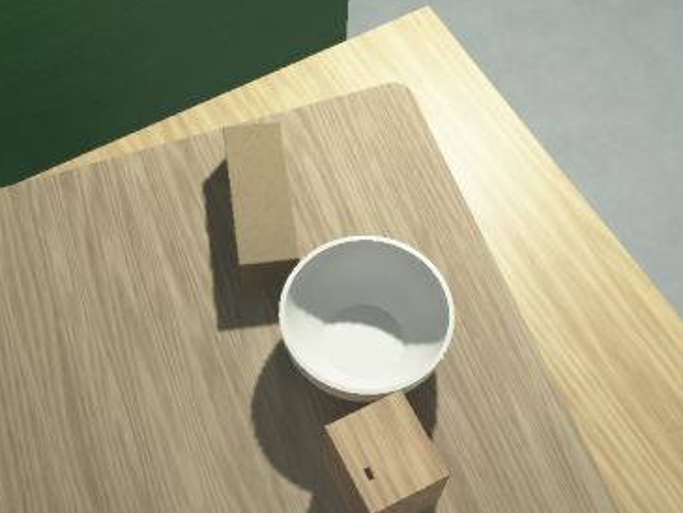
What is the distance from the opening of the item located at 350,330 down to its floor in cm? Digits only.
5
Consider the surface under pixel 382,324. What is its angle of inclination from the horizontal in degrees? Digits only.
0
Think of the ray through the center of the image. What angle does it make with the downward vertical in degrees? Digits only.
29
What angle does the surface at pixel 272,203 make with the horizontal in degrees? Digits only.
0
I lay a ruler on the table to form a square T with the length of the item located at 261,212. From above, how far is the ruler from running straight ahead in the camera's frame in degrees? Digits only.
82
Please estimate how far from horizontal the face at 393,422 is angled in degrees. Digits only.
0
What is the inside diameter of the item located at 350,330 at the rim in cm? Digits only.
12
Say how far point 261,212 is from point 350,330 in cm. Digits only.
11
